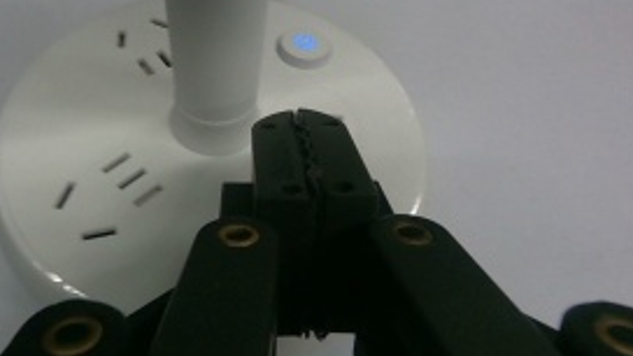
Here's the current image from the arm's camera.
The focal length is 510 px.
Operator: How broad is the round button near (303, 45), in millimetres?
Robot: About 17 mm across.
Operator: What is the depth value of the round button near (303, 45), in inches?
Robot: I'd estimate 6.1 in.
